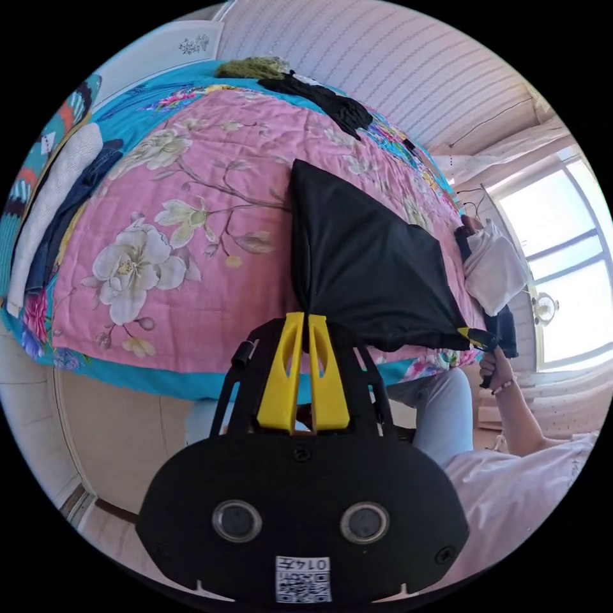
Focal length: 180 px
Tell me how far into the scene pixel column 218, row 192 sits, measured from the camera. 22.9 centimetres
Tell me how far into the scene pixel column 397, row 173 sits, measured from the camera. 57.1 centimetres
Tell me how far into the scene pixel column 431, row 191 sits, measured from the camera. 76.7 centimetres
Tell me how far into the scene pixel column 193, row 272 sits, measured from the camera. 20.2 centimetres
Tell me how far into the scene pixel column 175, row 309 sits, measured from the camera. 19.1 centimetres
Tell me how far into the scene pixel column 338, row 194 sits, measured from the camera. 32.2 centimetres
